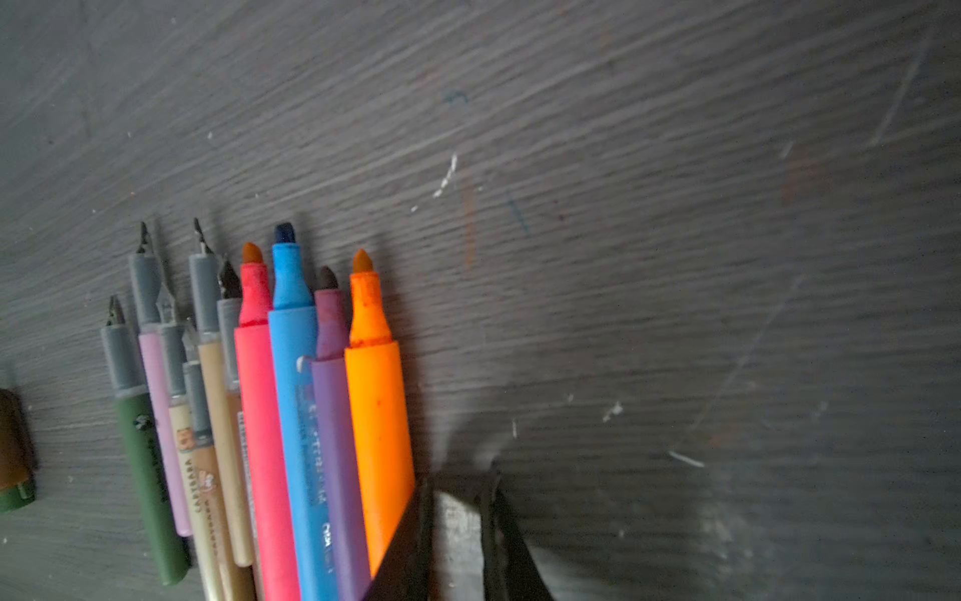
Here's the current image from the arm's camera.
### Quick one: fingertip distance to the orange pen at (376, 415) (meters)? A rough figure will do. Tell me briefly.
It's 0.03 m.

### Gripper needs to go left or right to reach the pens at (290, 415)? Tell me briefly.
left

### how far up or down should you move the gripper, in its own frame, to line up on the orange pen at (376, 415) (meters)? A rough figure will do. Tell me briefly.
Move the gripper 0.02 m up.

